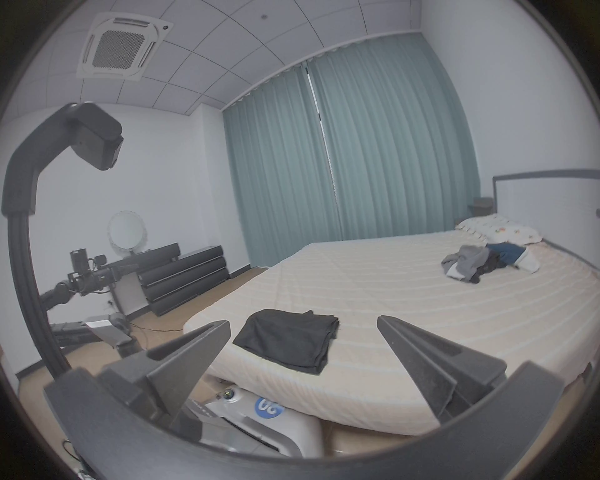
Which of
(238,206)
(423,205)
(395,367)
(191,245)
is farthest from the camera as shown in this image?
(238,206)

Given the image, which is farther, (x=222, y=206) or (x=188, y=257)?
(x=222, y=206)

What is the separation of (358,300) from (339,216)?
1.416m

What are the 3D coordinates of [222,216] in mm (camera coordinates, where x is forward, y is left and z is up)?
(2340, 1187, 375)

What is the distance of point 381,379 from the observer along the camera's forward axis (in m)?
0.265

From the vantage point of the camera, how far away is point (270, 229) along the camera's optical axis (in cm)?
239.8

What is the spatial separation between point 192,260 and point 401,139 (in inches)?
113.32

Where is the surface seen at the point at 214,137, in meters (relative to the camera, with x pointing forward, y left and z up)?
(2.183, 1.385, 1.672)

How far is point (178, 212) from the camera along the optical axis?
79.77 inches

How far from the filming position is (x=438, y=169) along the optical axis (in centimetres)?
127.5

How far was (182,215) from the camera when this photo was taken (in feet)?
6.840

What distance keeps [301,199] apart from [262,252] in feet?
3.566

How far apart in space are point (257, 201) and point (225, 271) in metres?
1.177

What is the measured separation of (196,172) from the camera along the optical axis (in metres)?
2.232

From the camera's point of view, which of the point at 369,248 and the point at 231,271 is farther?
the point at 231,271

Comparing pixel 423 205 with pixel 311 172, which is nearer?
pixel 423 205

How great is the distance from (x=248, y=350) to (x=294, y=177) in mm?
1974

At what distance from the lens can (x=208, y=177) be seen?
2131mm

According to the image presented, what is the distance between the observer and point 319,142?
1.767 m

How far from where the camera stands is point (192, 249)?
7.182 feet

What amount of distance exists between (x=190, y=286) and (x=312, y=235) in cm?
173.5

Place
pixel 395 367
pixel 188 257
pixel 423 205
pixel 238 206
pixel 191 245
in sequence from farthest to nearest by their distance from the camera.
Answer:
pixel 238 206
pixel 191 245
pixel 188 257
pixel 423 205
pixel 395 367

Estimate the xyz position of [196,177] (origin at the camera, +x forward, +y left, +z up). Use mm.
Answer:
(2256, 1685, 1034)
